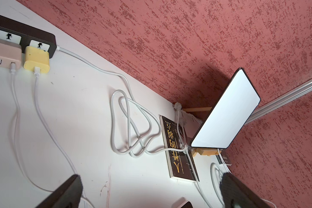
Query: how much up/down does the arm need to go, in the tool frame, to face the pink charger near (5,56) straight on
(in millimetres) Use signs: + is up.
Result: +35
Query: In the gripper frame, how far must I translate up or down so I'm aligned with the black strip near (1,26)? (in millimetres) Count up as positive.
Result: +79
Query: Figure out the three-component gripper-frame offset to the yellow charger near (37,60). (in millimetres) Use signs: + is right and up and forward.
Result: (-237, +19, +238)
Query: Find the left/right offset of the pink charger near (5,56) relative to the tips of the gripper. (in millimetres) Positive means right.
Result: -264
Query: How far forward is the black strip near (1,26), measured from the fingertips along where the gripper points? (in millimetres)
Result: 225
